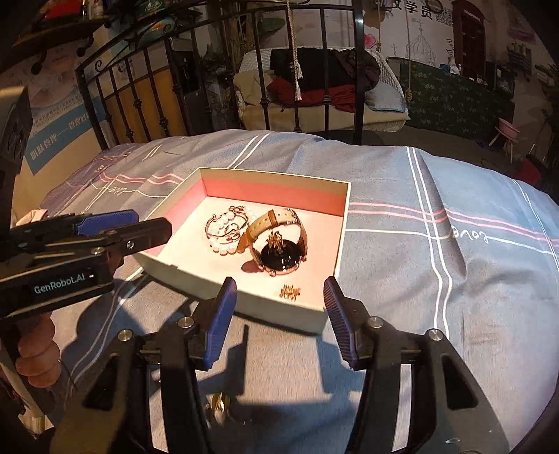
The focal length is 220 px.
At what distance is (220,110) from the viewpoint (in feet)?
5.947

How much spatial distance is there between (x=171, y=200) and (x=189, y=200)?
3.4cm

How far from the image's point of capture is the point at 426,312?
14.3 cm

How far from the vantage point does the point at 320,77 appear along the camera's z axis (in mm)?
1116

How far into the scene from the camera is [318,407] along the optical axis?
0.106 meters

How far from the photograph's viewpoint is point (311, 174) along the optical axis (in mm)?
318

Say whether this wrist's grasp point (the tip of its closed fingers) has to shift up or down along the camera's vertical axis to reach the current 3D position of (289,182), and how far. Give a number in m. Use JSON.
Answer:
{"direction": "up", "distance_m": 0.086}

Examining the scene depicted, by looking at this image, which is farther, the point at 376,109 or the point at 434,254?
the point at 376,109

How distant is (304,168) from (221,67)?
206.3cm

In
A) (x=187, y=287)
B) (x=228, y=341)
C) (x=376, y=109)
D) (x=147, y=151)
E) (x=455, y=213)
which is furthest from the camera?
(x=376, y=109)

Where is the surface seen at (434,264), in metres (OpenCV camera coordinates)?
(0.164, 0.041, 0.180)

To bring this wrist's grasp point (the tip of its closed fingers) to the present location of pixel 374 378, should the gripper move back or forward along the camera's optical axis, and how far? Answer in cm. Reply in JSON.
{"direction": "back", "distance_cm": 8.3}

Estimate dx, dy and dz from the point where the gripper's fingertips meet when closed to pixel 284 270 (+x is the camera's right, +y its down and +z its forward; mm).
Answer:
(5, 6, 70)

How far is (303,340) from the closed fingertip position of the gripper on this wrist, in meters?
0.060

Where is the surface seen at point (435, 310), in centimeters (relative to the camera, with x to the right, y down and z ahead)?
(14.0, 7.6, 14.3)

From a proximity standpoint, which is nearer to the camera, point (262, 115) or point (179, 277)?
point (179, 277)

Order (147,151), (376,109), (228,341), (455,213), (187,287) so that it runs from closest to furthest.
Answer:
(228,341)
(187,287)
(455,213)
(147,151)
(376,109)

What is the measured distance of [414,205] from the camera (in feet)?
0.820

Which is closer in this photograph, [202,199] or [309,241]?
[309,241]

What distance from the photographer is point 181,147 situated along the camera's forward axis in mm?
432

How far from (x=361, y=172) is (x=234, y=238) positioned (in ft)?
0.695

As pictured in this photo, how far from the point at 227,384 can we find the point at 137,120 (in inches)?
41.72

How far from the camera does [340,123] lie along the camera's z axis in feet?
3.681

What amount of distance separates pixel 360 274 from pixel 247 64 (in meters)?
1.664

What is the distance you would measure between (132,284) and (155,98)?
0.842m

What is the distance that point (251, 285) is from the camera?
0.644ft

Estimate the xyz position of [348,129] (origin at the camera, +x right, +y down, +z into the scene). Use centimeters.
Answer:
(41.5, -57.6, 114.5)
